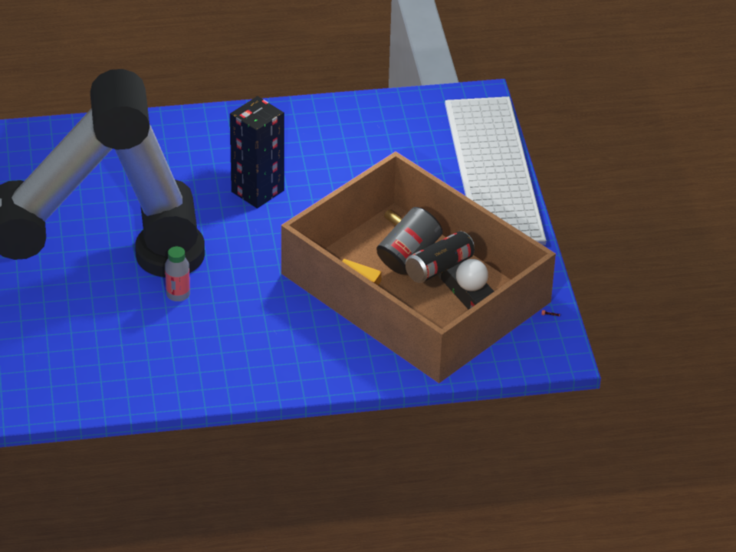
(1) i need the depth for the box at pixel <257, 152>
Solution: Its depth is about 4.56 meters.
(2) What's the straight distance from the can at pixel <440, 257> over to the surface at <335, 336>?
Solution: About 0.24 meters, straight-line.
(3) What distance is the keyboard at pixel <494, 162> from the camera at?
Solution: I'd estimate 4.74 meters.
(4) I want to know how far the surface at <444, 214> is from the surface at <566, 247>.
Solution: 1.45 meters
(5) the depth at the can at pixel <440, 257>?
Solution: Looks like 4.37 meters.
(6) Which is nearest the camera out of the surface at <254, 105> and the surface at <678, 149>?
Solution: The closer one is the surface at <254, 105>.
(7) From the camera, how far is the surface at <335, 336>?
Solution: Maybe 4.40 meters.
